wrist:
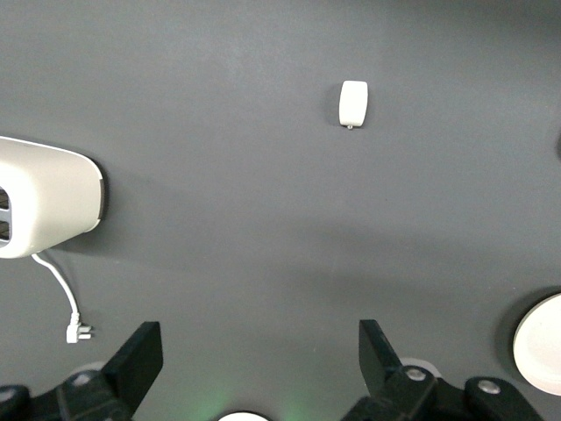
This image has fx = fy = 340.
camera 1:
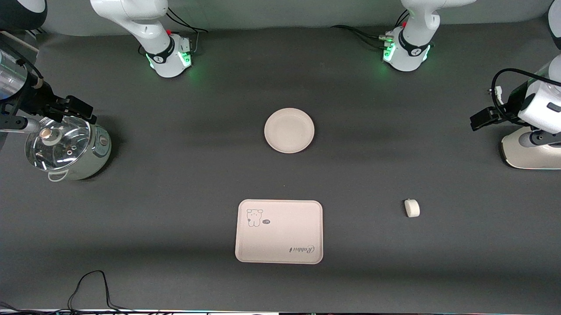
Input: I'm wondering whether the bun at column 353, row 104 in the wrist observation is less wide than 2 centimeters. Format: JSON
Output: {"answer": false}
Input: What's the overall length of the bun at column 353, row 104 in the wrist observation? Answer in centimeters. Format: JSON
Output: {"answer_cm": 6.6}
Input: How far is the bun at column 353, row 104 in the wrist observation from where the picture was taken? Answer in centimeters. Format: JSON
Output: {"answer_cm": 48.0}
